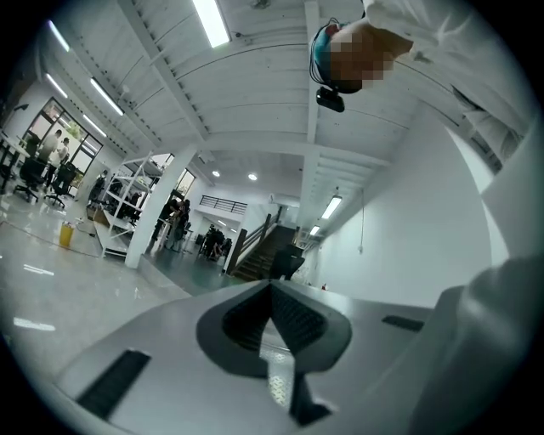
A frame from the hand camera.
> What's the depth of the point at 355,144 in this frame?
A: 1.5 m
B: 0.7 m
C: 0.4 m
A
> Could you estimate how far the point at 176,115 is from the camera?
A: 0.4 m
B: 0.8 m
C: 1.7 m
C
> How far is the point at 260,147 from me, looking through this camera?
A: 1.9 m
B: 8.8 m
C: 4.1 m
A
